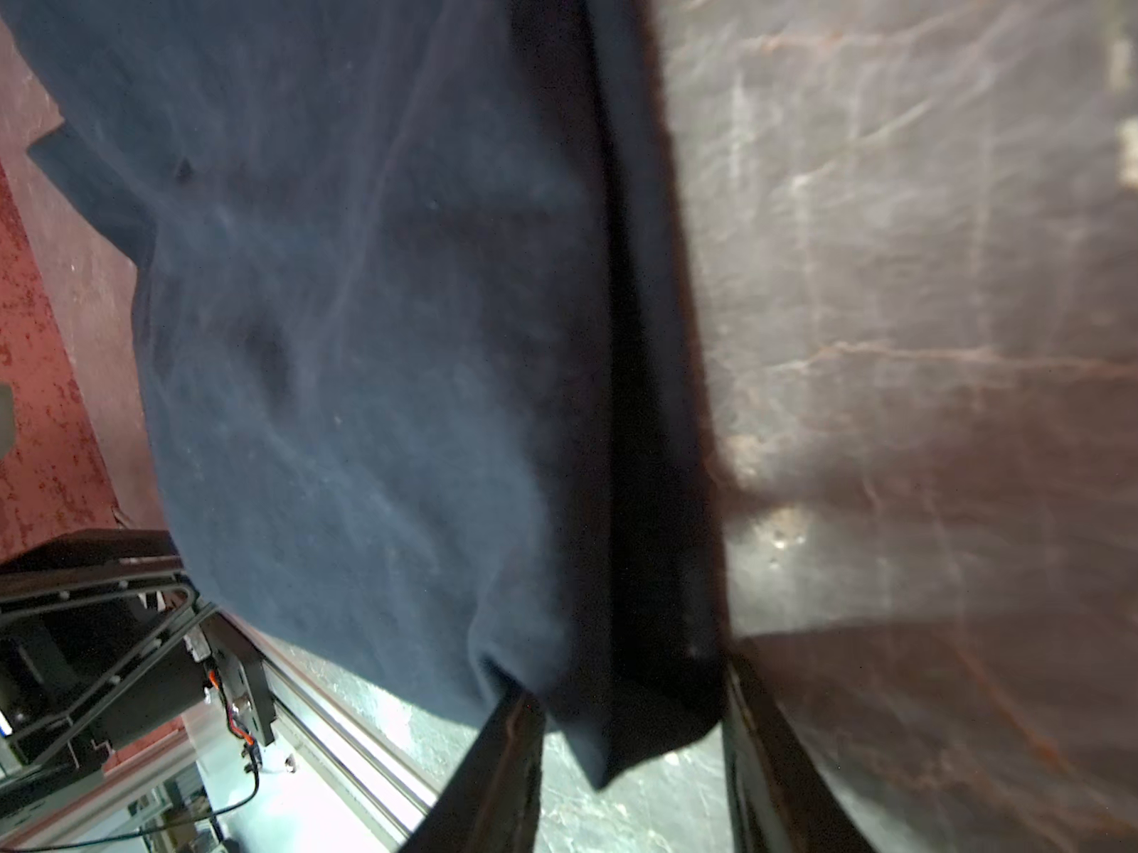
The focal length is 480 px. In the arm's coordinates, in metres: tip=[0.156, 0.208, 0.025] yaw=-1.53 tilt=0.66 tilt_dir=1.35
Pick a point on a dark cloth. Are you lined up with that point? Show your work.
Dark cloth: at (377, 185)
Going straight down, the gripper lands at: (622, 689)
Gap right in the image ≈ -0.043 m
Gap up in the image ≈ 0.087 m
Image right, in the arm's axes = (cos(yaw), sin(yaw)) = (cos(-1.53), sin(-1.53)) = (0.041, -0.999)
Image up, in the arm's axes = (-sin(yaw), cos(yaw)) = (0.999, 0.041)
Move = gap right · image right + gap up · image up = -0.043 · (0.041, -0.999) + 0.087 · (0.999, 0.041) = (0.085, 0.047) m
New position = tip + move = (0.156, 0.208) + (0.085, 0.047) = (0.241, 0.255) m
Length of the move = √(0.085² + 0.047²) = 0.097 m
Lined up (within 0.02 m)? 0.097 ≥ 0.02, so no
